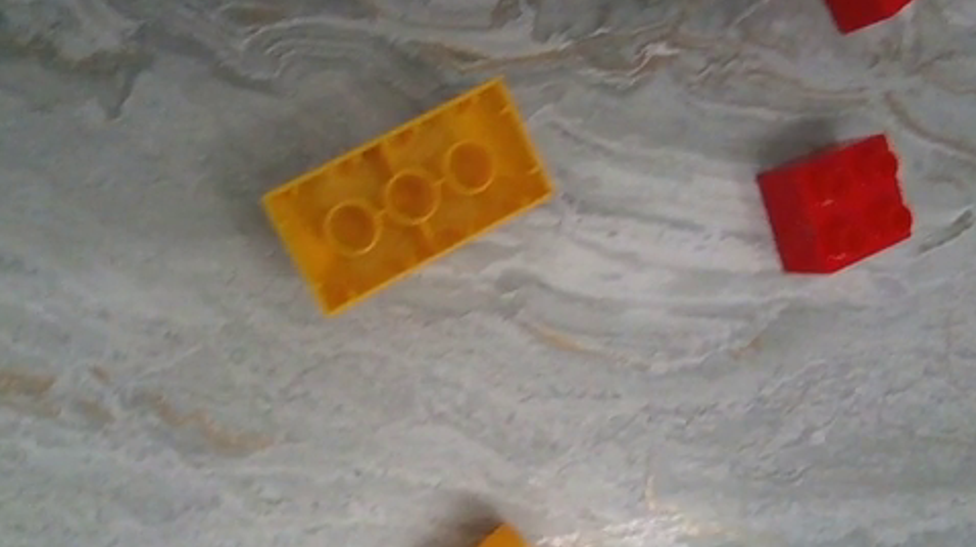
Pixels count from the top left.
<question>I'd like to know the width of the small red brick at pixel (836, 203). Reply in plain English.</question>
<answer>The width of the small red brick at pixel (836, 203) is 37mm.</answer>
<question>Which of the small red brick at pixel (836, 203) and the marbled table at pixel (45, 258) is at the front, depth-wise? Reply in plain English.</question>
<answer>Weighing the small red brick at pixel (836, 203) against the marbled table at pixel (45, 258) for camera distance, the nearer is the marbled table.</answer>
